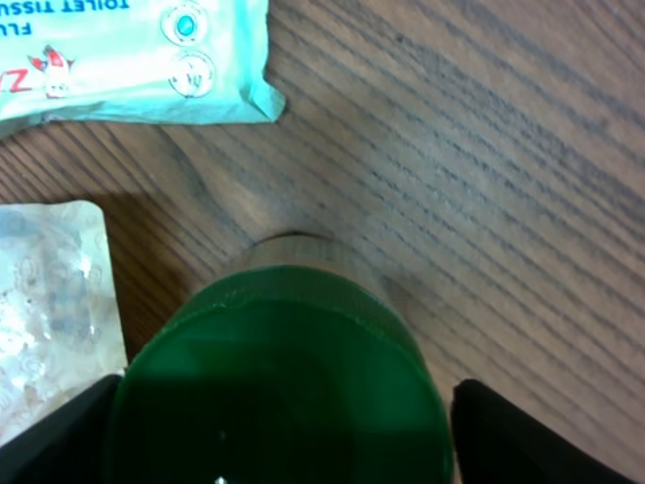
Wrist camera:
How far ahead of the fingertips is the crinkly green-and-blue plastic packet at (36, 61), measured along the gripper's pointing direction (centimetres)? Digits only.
6.5

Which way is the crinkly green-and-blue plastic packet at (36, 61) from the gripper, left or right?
left

